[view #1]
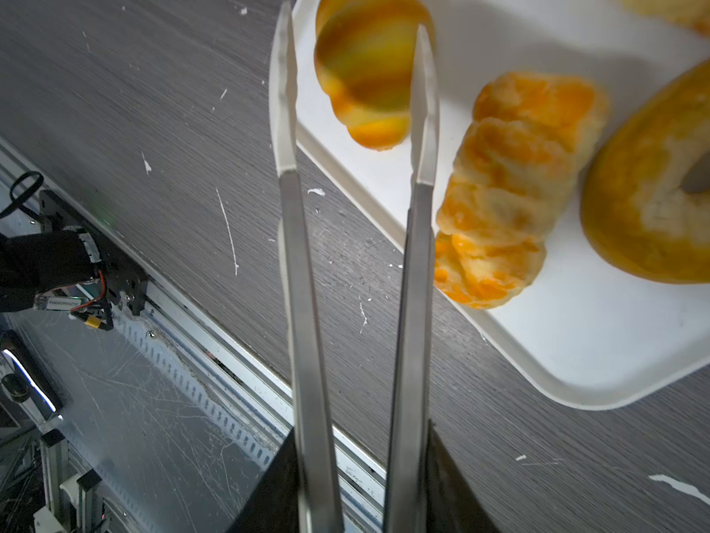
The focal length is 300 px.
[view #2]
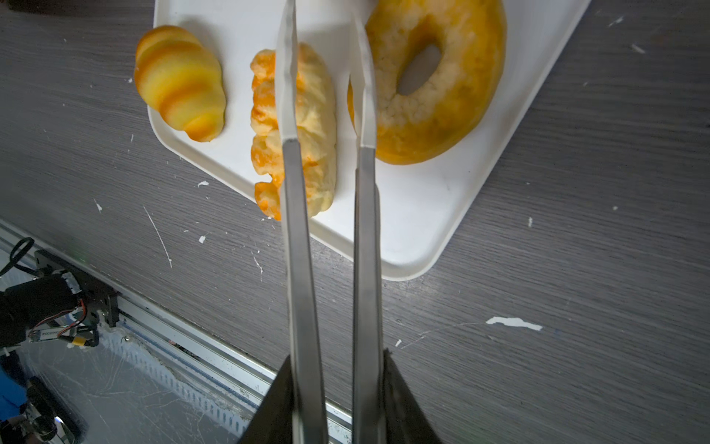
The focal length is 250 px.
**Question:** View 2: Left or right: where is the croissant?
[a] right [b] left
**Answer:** b

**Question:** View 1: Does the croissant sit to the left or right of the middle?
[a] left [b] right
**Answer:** b

